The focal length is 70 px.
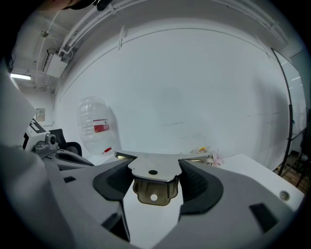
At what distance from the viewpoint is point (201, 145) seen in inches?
20.41

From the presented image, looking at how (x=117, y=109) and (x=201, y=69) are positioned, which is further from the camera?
(x=117, y=109)

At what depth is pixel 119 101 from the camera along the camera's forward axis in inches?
25.90

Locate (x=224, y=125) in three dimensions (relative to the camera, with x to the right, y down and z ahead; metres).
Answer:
(0.549, 0.013, 0.468)

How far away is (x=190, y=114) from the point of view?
20.78 inches

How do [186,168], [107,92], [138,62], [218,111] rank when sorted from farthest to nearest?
1. [107,92]
2. [138,62]
3. [218,111]
4. [186,168]

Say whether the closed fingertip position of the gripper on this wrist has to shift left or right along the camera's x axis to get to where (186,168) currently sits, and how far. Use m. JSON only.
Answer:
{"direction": "right", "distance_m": 0.040}

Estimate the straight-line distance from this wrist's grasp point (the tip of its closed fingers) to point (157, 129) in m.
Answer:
0.484

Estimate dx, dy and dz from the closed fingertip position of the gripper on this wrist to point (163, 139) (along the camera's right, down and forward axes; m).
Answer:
(0.058, 0.070, 0.478)

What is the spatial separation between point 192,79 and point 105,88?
35.48 inches

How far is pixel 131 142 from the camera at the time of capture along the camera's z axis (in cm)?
65.0

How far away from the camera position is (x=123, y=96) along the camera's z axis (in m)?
0.647

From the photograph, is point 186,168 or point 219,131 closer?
point 186,168

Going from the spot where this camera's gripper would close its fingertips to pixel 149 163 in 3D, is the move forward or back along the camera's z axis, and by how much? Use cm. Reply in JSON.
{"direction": "back", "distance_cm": 2.3}

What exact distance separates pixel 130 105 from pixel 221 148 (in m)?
0.876

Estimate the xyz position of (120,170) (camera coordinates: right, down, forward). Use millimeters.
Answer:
(-35, 45, 60)

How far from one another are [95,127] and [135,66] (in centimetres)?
67.0

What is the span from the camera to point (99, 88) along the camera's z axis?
72.6cm

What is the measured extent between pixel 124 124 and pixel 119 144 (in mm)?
218

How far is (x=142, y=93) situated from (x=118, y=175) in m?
0.638

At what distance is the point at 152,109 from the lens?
1.938ft

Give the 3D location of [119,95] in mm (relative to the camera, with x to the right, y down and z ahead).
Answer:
(-371, -289, 657)

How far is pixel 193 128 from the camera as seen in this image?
0.527 m

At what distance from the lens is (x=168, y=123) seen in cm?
57.0

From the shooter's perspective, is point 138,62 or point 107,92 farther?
point 107,92

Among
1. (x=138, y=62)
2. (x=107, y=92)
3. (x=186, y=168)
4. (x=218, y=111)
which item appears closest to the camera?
(x=186, y=168)

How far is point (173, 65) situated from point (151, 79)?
9.15 inches
